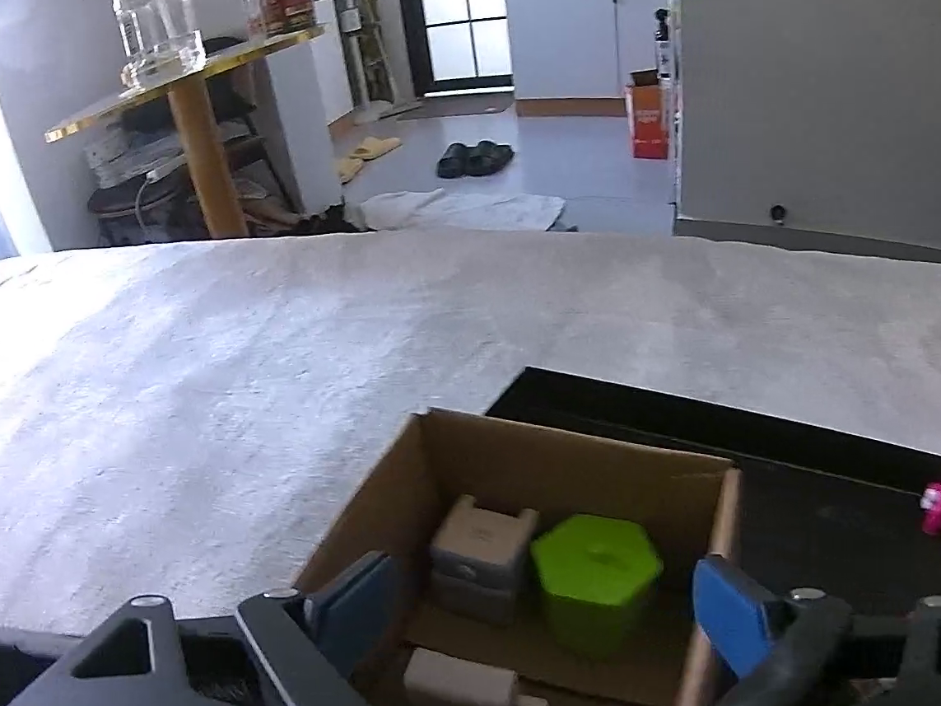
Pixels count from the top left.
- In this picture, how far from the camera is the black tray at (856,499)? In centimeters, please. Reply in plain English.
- In this image, the depth of the black tray at (856,499) is roughly 33.4 cm.
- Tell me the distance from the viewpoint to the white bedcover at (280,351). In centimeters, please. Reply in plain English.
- The range from the camera to the white bedcover at (280,351) is 50.9 cm.
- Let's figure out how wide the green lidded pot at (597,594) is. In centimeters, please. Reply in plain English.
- A gripper closing on the green lidded pot at (597,594) needs an opening of about 5.1 cm.
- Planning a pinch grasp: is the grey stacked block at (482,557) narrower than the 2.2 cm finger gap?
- Nope.
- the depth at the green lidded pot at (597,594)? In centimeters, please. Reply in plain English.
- The green lidded pot at (597,594) lies at roughly 24.1 cm from the camera.
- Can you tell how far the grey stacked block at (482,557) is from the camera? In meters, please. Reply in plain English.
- The depth of the grey stacked block at (482,557) is 0.265 m.
